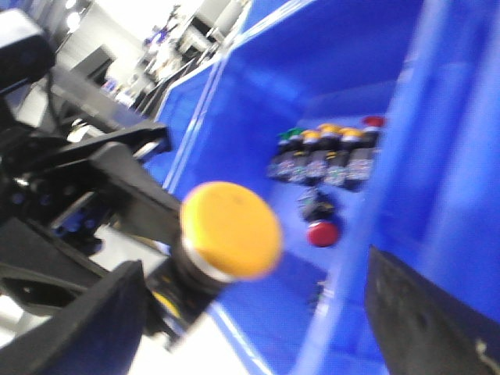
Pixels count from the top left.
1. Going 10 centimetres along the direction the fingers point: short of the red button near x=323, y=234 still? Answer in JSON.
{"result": true}
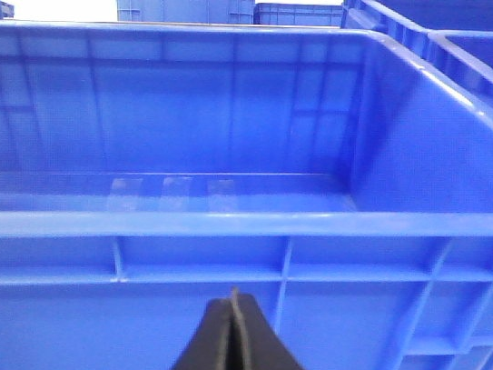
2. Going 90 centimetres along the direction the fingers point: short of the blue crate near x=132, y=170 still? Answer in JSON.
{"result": false}
